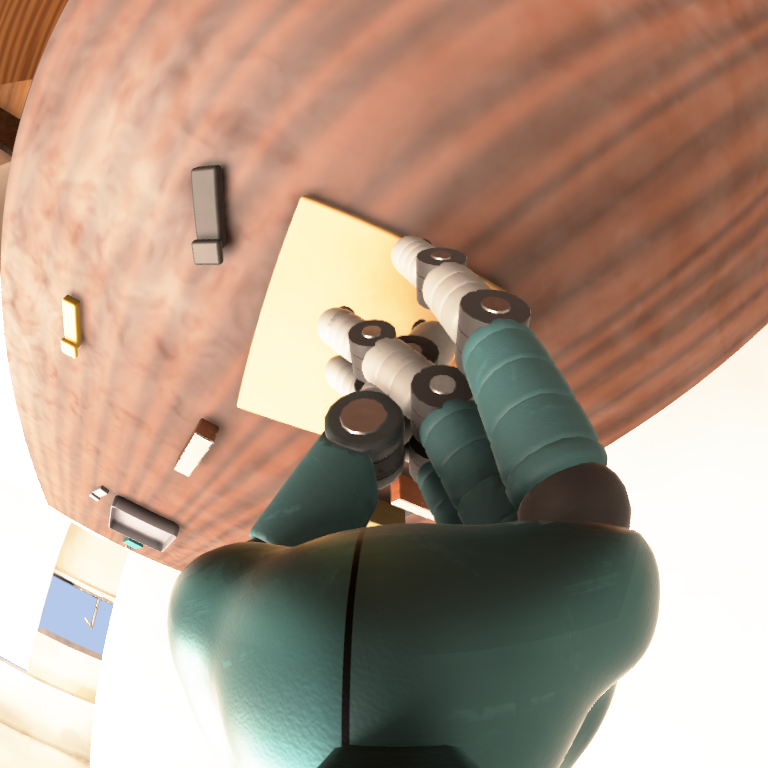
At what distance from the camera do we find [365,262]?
6.56 inches

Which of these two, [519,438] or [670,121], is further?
[670,121]

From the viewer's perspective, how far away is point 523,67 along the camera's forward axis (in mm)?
100

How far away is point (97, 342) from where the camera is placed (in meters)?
0.20

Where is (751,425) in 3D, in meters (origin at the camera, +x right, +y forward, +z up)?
(0.786, 0.436, -0.089)

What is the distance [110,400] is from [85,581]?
3913mm

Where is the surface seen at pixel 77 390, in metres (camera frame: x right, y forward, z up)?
(-0.289, 0.237, -0.006)

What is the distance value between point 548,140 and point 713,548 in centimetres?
77.5

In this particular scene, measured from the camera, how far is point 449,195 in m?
0.15

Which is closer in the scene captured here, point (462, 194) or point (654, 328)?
point (462, 194)

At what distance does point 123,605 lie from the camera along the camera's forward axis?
1.10 metres

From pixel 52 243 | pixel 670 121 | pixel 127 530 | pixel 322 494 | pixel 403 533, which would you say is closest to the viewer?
pixel 403 533

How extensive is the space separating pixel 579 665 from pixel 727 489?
82.0 cm

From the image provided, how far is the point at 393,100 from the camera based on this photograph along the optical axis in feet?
0.38

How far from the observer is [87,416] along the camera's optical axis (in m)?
0.26

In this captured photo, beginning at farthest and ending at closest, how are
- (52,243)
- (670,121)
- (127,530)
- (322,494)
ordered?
1. (127,530)
2. (52,243)
3. (670,121)
4. (322,494)

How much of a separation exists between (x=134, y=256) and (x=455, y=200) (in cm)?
18.5

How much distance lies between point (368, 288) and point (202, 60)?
0.490 ft

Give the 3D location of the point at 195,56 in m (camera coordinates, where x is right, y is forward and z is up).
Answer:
(-0.087, 0.091, 0.151)

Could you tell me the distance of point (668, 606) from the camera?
16.50 inches

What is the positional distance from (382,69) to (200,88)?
8.5cm

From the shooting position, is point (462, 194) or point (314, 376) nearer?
point (462, 194)

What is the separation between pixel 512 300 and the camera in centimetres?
8.0
